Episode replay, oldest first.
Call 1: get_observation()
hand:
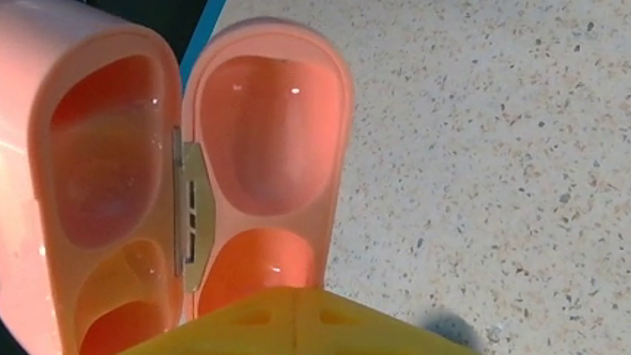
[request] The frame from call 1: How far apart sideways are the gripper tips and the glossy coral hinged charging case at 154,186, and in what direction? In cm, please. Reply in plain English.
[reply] 2.3 cm left to line up with the glossy coral hinged charging case at 154,186.
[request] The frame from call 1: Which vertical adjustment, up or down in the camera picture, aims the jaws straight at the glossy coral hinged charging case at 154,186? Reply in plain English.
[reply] That's a move up.
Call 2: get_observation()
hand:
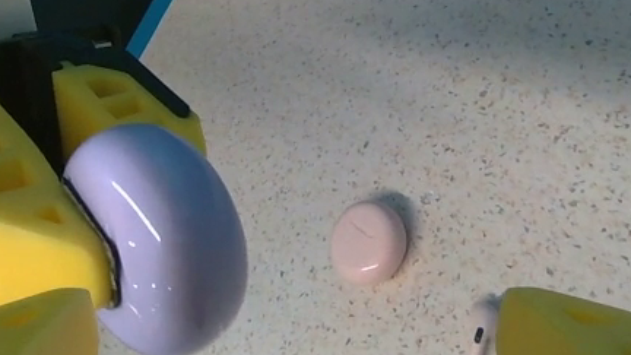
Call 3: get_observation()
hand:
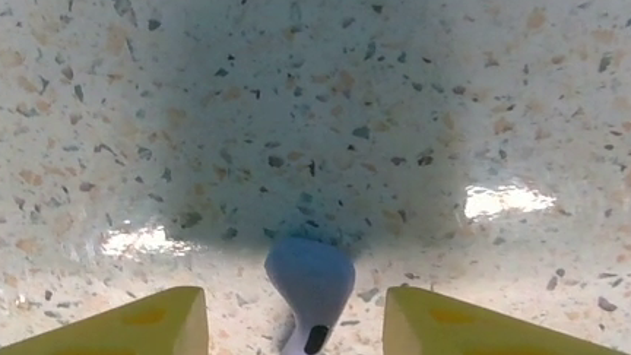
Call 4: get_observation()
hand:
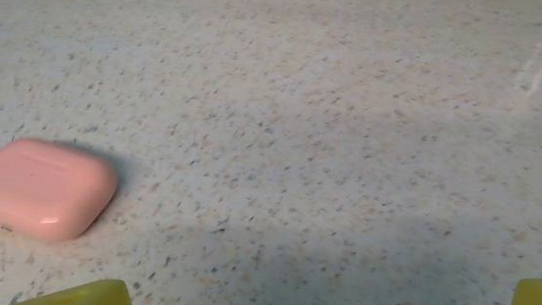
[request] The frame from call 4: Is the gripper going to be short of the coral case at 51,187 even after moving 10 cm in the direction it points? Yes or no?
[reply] No.
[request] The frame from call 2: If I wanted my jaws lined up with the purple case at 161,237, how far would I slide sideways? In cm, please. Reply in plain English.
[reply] 2.4 cm left to line up with the purple case at 161,237.
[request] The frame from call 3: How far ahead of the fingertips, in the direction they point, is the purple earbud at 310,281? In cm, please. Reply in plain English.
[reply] Around 1.1 cm forward.
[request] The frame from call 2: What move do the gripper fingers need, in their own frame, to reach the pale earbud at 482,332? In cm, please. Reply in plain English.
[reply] 9.1 cm right, 14.4 cm down and 12.6 cm forward in the hand's frame.
